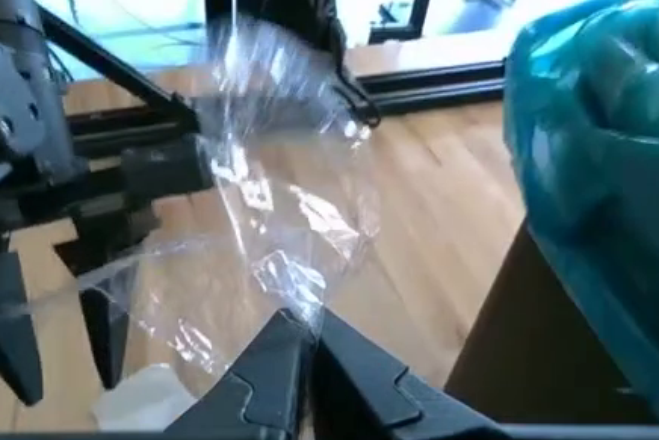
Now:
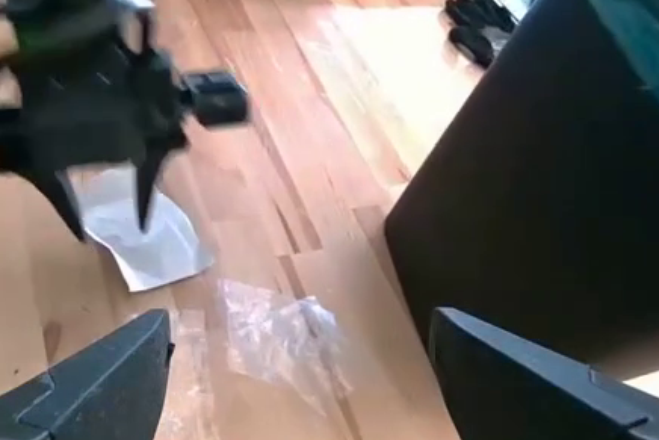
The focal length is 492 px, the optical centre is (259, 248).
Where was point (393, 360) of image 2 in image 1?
out of view
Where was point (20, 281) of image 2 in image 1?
out of view
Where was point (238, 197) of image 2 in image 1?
hidden
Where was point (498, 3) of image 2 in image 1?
hidden
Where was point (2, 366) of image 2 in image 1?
out of view
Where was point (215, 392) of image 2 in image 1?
out of view
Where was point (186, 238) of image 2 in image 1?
hidden
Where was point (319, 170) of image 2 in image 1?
hidden
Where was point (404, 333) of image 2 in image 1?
out of view
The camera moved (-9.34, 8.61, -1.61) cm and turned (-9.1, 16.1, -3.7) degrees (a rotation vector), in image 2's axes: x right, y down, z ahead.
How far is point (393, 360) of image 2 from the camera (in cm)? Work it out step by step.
Same point in image 1: out of view, so can't triangulate
Depth by eye ~ 36.8 cm
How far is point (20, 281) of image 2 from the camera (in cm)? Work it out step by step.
Same point in image 1: out of view, so can't triangulate
Depth by eye ~ 32.3 cm
